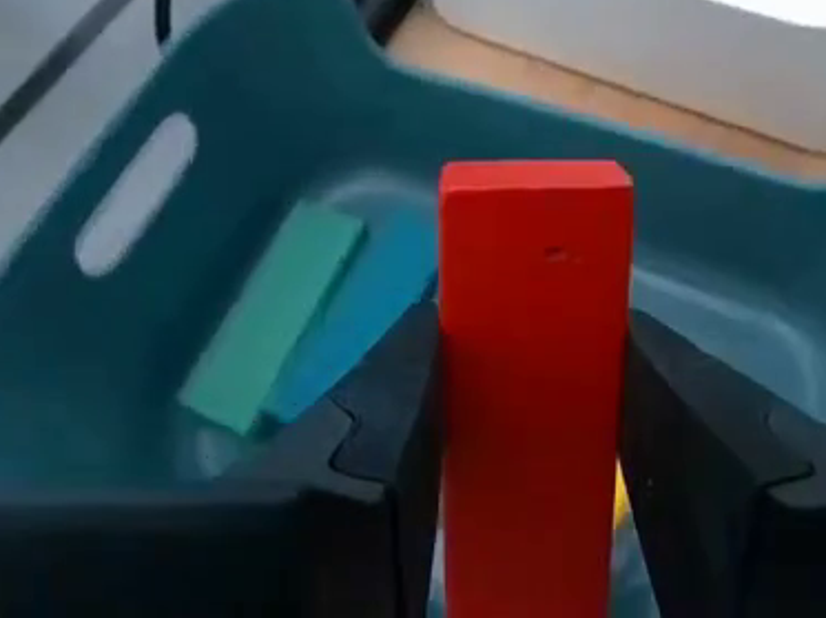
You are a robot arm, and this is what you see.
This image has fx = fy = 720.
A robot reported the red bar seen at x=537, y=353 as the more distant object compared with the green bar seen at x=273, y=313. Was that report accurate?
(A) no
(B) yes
A
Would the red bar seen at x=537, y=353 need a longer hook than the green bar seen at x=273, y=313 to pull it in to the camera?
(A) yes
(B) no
B
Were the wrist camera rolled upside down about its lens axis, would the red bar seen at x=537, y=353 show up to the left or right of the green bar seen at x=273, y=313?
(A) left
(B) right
A
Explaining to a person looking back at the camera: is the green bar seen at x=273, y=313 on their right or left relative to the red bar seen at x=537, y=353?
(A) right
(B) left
A
